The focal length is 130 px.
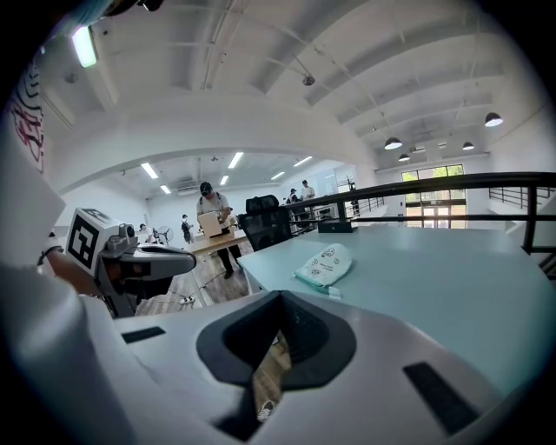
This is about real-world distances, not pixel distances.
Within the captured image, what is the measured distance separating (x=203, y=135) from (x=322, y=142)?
3.061 meters

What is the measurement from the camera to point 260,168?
16.913ft

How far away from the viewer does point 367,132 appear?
372.0cm

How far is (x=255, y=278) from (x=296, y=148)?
310.4cm

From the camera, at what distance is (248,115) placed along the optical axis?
213.6cm

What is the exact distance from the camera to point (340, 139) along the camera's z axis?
12.343 ft

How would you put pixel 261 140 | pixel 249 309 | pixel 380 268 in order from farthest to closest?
pixel 261 140, pixel 380 268, pixel 249 309

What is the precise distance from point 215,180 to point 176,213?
6.532ft

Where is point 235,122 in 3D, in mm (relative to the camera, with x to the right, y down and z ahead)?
(-825, -1905, 2025)

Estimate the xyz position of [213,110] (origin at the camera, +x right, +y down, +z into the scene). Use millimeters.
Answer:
(-1203, -2043, 1779)

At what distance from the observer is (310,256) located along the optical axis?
1.900 ft

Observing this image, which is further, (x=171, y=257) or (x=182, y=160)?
(x=182, y=160)

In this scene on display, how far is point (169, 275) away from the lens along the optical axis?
143mm

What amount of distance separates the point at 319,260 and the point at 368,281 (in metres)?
0.171

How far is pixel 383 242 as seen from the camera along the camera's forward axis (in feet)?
1.710

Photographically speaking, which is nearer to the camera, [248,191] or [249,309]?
[249,309]

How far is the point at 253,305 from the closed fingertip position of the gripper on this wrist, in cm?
3.0

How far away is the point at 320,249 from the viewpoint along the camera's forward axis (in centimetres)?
63.4

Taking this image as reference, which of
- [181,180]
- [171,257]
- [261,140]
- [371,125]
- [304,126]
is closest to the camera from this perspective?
[171,257]

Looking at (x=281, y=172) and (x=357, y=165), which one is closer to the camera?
(x=357, y=165)

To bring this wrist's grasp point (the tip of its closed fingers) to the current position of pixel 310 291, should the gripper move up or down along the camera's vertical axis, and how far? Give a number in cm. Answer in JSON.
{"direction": "down", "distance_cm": 13.9}

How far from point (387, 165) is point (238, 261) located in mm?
7138

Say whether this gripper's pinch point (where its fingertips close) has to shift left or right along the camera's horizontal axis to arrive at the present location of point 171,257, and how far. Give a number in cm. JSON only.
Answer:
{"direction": "left", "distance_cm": 14.1}

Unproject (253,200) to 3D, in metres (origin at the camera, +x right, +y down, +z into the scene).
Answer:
(-0.273, -0.242, 1.311)

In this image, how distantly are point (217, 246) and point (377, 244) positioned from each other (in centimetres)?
151.8

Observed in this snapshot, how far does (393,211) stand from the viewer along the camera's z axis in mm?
5075

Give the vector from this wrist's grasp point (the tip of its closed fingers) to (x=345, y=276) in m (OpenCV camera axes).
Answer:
(0.210, 0.111, 0.262)
